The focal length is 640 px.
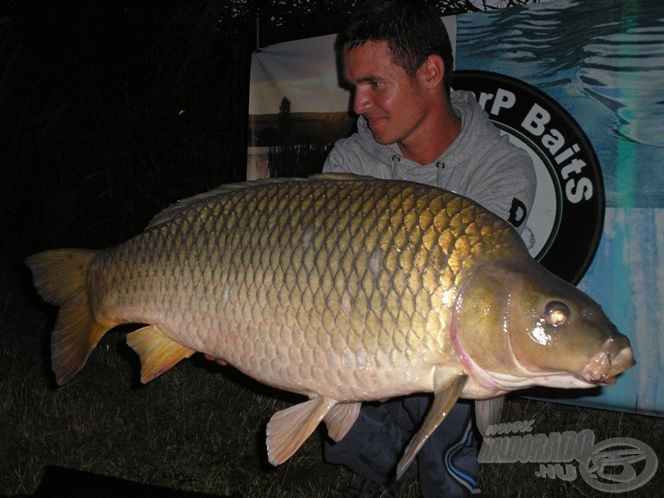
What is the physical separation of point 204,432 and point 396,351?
5.12 feet

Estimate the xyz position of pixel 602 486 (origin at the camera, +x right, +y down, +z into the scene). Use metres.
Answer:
(0.91, 0.80, 2.16)

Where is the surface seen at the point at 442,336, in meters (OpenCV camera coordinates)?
(0.23, 0.18, 1.32)

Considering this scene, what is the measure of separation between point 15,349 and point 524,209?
2859mm

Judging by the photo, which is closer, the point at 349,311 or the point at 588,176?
the point at 349,311

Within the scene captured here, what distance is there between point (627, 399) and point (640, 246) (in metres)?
0.61

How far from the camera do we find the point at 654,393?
248 centimetres

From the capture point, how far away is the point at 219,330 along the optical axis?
157 centimetres

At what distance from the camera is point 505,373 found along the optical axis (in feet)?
4.34

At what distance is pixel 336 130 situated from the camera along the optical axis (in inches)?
129

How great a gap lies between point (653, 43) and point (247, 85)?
3.14 metres

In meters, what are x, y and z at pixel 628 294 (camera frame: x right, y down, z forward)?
(1.17, 0.18, 2.52)

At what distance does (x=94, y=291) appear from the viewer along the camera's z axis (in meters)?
1.75

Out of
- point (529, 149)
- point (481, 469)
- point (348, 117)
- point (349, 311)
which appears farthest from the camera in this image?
point (348, 117)

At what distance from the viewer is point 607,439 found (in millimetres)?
2414

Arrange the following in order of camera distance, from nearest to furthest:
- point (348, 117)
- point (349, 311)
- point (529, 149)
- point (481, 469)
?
point (349, 311)
point (481, 469)
point (529, 149)
point (348, 117)

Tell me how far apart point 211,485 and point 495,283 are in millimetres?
1448

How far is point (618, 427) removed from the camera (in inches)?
103

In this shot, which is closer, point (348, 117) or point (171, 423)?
point (171, 423)

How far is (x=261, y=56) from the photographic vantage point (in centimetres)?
338

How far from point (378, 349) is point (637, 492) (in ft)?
4.45

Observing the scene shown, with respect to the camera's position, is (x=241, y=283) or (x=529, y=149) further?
(x=529, y=149)

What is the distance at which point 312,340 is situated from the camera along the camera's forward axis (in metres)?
1.43
